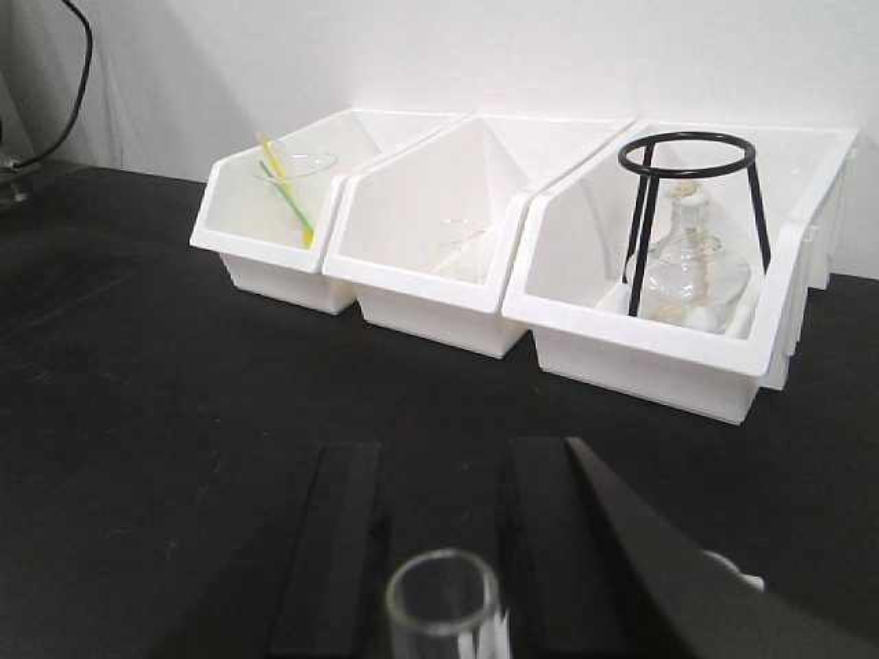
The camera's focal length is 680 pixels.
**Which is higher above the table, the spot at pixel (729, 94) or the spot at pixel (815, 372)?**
The spot at pixel (729, 94).

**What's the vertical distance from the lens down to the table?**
274 mm.

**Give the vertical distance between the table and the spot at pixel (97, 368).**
0 mm.

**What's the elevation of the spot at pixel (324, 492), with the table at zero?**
201 mm.

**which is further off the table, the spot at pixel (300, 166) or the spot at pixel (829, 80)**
The spot at pixel (829, 80).

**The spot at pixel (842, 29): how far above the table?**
178 mm.

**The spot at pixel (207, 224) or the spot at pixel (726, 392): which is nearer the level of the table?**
The spot at pixel (726, 392).

